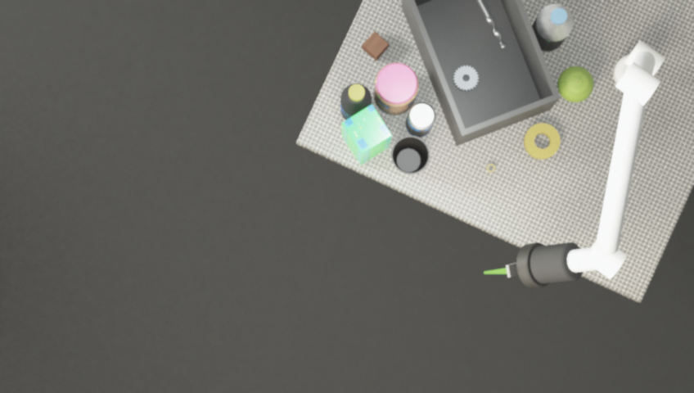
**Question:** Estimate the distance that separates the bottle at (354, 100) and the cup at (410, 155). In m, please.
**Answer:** 0.26 m

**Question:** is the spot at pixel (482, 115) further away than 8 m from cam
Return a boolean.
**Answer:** false

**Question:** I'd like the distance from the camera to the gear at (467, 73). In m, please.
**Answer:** 3.57 m

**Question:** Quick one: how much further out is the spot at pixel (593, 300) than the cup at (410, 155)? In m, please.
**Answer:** 0.73 m

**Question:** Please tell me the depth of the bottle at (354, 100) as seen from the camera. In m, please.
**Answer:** 3.35 m

